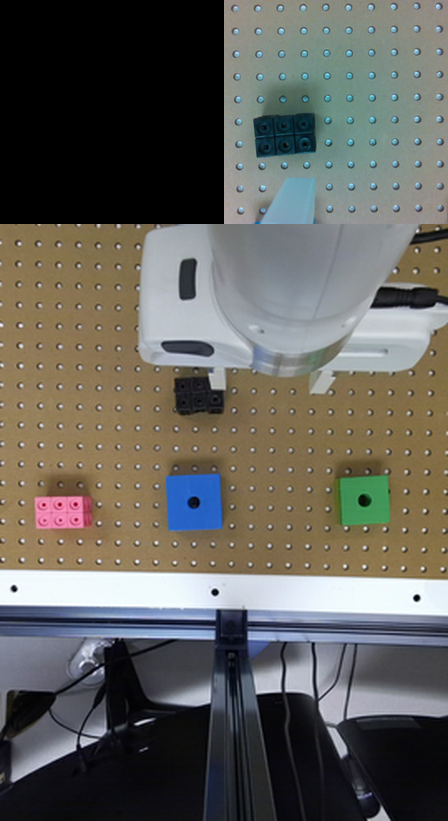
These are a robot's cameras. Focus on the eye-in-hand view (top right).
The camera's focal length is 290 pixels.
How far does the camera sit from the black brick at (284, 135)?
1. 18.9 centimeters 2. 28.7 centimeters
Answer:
2
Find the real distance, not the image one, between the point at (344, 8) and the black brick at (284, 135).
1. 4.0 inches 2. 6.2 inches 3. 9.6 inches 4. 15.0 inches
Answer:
2
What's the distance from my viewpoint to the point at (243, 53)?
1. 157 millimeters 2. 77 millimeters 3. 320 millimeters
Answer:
3
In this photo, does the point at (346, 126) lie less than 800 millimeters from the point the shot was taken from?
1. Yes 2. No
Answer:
1
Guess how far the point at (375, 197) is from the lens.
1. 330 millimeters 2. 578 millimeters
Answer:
1
